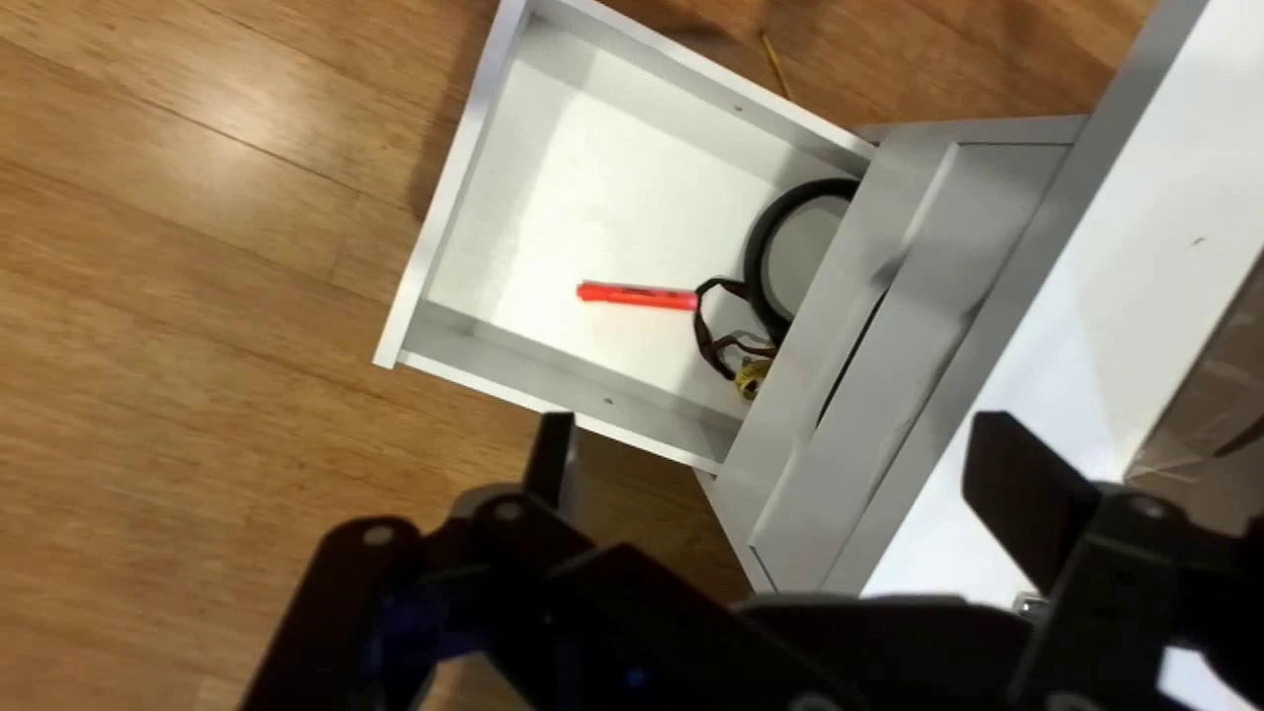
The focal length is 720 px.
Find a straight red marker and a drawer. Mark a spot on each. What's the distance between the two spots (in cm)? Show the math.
Straight red marker: at (637, 295), depth ≈ 72.5 cm
Drawer: at (592, 217), depth ≈ 70.4 cm
Difference across the image ≈ 8.6 cm
Depth difference = 72.5 - 70.4 = 2.1 cm
Total distance = √(difference across the image² + depth difference²) = √(8.6² + 2.1²) = 8.9 cm
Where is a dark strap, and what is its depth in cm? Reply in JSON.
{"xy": [706, 340], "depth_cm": 74.5}
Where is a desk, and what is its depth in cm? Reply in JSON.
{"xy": [1106, 356], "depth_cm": 36.5}
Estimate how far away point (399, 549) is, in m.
0.104
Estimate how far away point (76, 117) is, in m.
0.910
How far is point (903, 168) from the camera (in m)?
0.534
